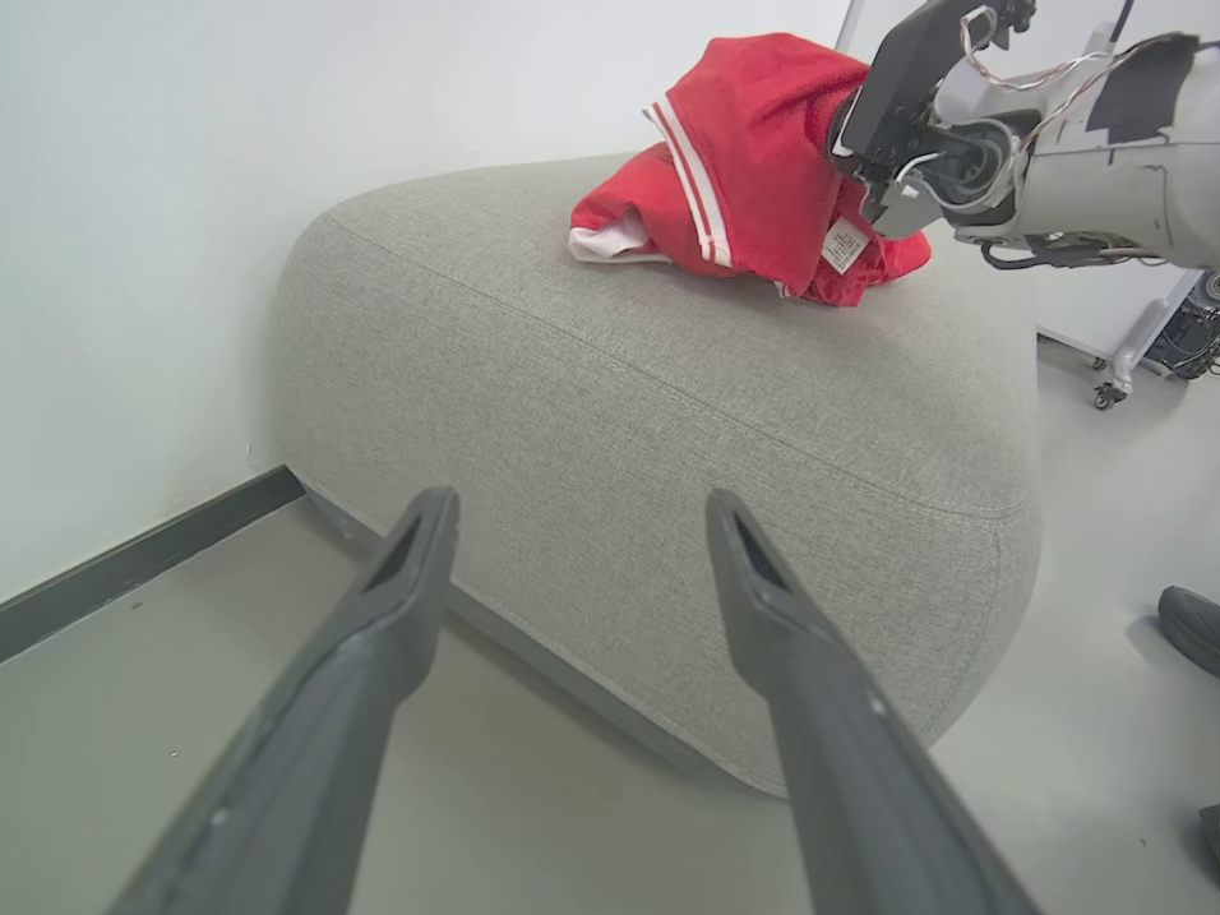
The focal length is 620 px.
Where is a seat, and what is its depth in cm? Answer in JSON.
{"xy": [648, 382], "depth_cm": 35.5}
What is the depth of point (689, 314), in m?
0.381
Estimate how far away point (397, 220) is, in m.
0.432
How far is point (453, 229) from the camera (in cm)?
42.4
